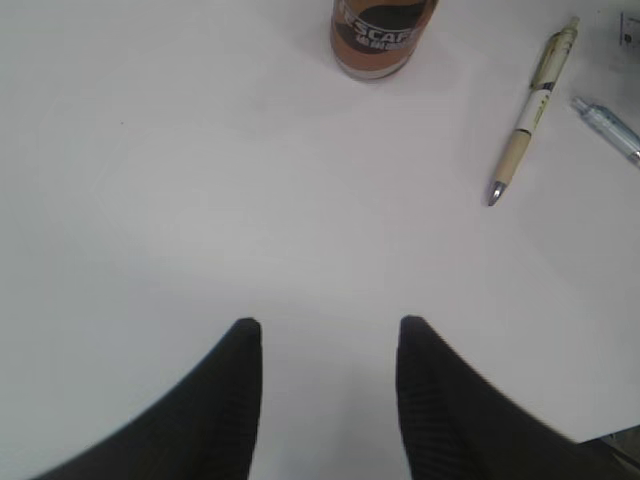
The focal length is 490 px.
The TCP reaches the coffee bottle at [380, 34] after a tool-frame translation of 3 centimeters right, 7 centimeters up and 19 centimeters forward.
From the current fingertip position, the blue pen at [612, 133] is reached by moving 20 centimeters right, 1 centimeter up and 24 centimeters forward.
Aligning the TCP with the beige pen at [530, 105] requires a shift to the right.
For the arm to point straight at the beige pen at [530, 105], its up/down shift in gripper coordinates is 3 centimeters up.
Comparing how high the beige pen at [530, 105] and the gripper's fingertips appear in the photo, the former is higher.
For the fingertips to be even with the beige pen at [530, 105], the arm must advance 24 centimeters.
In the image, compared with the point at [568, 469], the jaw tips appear higher.
